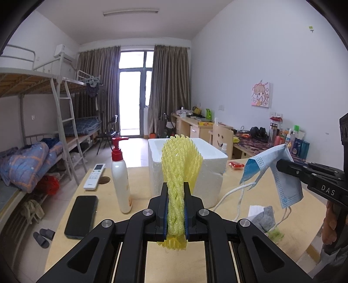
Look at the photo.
Prompt: What distance separates the black phone located at (82, 216) from the camera? No need to be exact. Reply in plain English.
Response: 26 cm or so.

Prompt: Identify whichever of the spot at pixel (273, 169) and the white foam box located at (210, 178) lies farther from the camera. Reply in plain English.
Response: It's the white foam box located at (210, 178).

Prompt: Let me know the depth of the remote located at (94, 176). No need to be exact. Reply in plain English.
Response: Around 43 cm.

